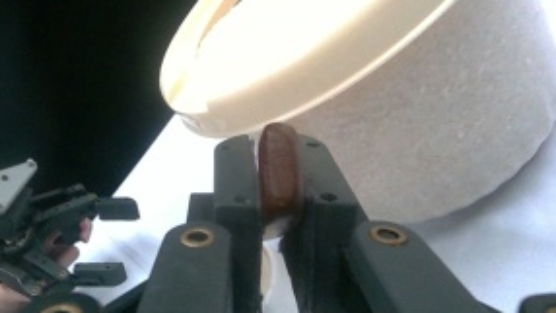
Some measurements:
Input: The spoon handle, length end to end (cm)?
Output: Around 2.4 cm, longest side.
